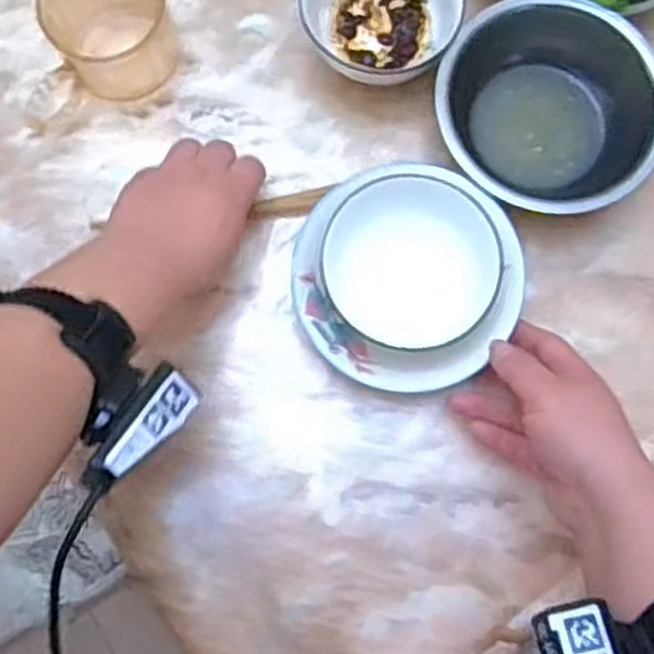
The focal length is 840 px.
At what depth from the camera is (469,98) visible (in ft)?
1.905

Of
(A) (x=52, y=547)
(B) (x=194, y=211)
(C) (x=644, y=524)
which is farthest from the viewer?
(A) (x=52, y=547)

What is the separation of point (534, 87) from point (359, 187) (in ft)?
0.549

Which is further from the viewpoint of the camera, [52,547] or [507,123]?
[52,547]

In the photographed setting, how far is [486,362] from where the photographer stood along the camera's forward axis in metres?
0.510

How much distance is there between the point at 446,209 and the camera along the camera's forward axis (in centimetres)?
51.8

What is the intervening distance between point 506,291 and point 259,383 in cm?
17.5

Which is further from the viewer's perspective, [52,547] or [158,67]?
[52,547]

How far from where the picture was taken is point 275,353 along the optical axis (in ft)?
1.878

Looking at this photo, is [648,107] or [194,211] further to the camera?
[648,107]

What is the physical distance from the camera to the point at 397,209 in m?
0.517

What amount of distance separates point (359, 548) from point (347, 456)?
58 mm

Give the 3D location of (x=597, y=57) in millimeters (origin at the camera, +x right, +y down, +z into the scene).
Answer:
(191, -190, 568)

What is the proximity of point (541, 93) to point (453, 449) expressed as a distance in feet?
0.852

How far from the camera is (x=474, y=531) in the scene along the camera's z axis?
55.4 centimetres

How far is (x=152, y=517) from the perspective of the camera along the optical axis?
1.832ft

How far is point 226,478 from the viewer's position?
0.560m

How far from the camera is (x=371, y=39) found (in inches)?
23.27

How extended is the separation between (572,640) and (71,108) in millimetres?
459

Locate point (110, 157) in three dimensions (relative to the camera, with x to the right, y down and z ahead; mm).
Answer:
(-153, -121, 591)

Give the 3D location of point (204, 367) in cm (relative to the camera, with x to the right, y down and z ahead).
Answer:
(-8.1, 2.6, 56.9)

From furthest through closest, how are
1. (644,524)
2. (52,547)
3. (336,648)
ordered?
1. (52,547)
2. (336,648)
3. (644,524)

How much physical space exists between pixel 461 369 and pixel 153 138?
0.274 m
